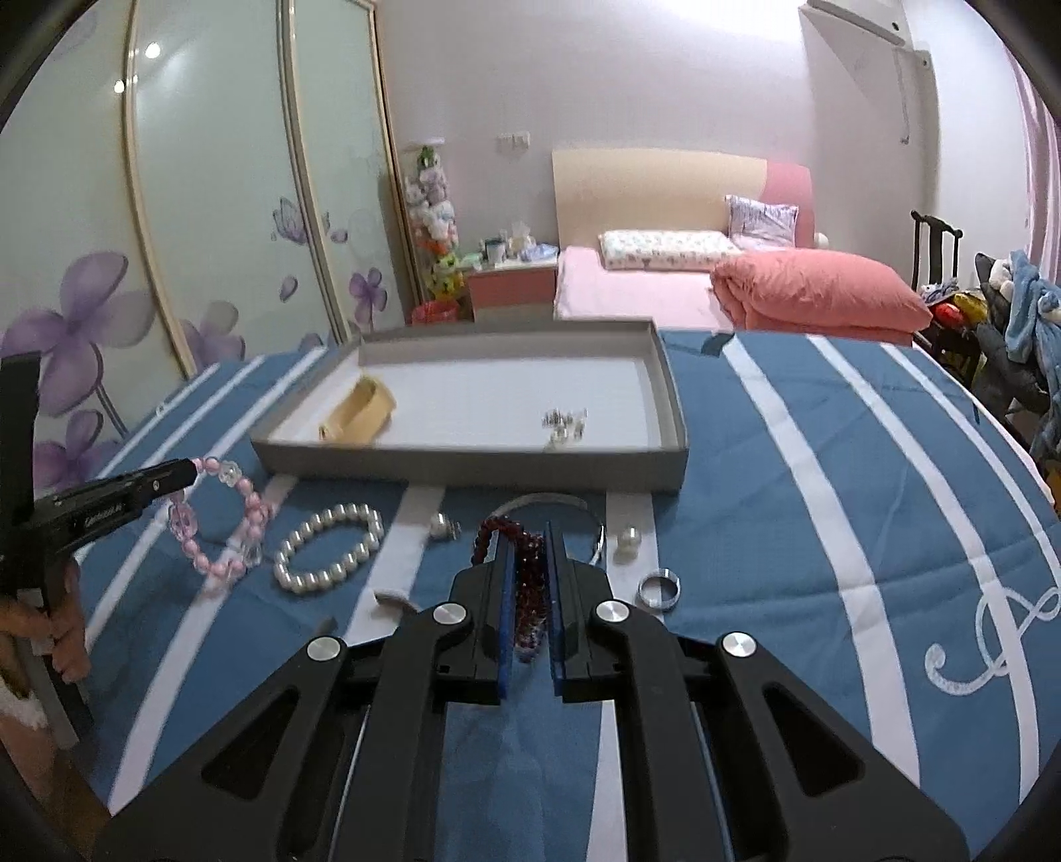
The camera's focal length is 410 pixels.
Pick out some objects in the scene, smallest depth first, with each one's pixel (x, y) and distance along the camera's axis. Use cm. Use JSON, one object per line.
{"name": "silver ring", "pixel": [662, 603], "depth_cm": 17.9}
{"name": "white pearl bracelet", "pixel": [336, 573], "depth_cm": 20.5}
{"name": "silver jewelry", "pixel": [628, 540], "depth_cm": 20.8}
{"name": "silver jewelry", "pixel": [440, 527], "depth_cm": 22.8}
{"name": "silver jewelry", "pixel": [565, 428], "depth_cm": 30.1}
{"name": "gray storage box", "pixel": [473, 400], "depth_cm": 35.3}
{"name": "pink blanket", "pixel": [687, 300], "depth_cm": 135.5}
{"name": "white patterned pillow", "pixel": [658, 250], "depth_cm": 162.6}
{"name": "white patterned pillow", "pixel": [755, 225], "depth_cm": 169.3}

